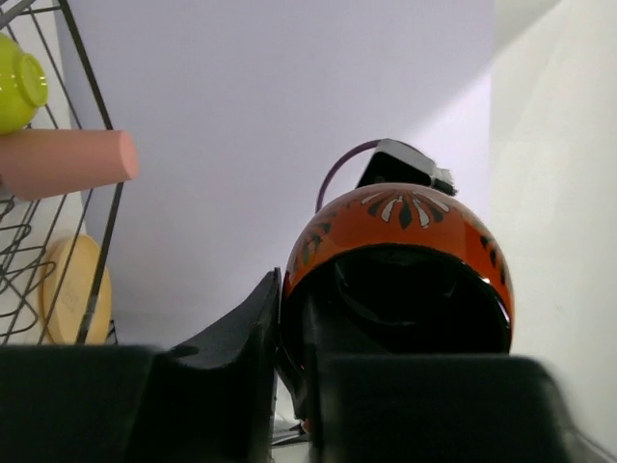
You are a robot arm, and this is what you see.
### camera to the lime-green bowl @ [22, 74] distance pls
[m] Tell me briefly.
Looks like 0.372 meters.

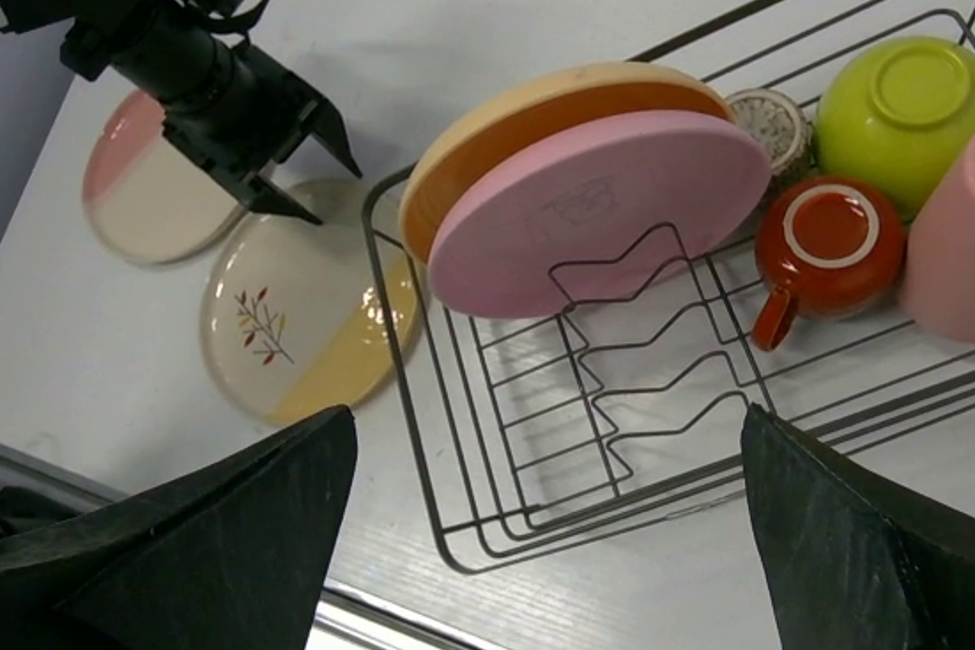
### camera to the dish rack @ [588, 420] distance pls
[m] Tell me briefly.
Looks like 0.477 meters.

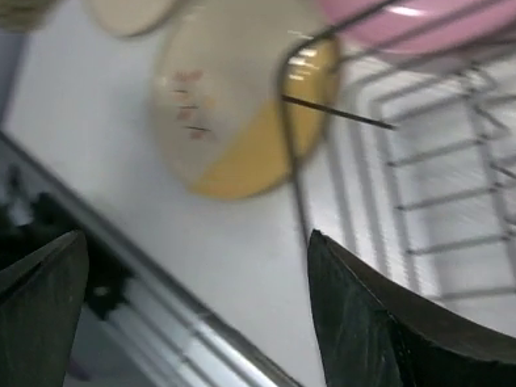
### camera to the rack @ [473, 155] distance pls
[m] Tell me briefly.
Looks like 0.329 meters.

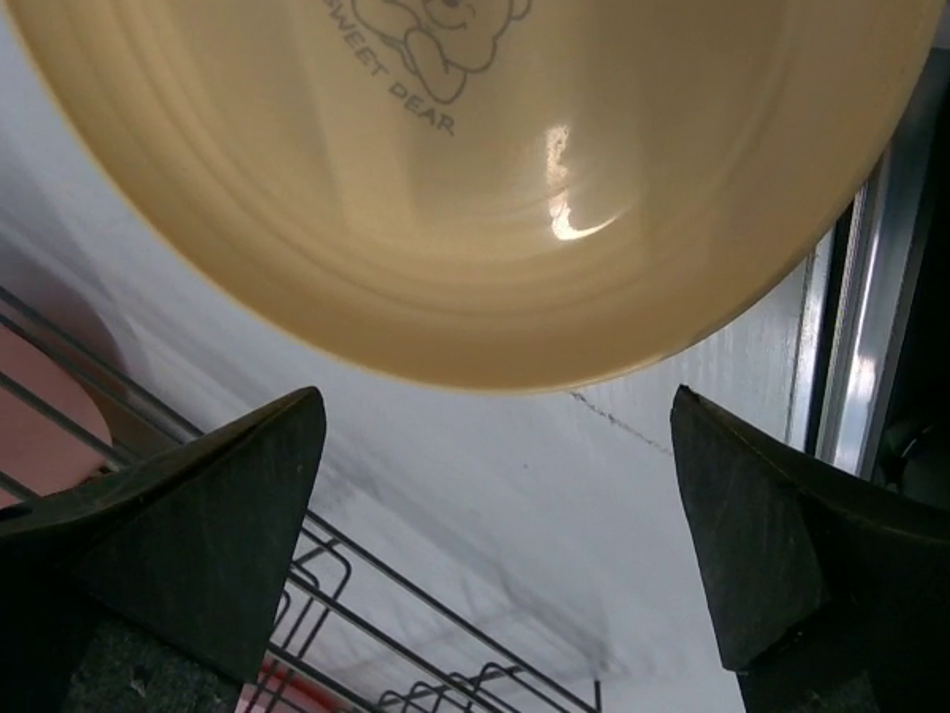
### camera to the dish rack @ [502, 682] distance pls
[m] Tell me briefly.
Looks like 0.346 meters.

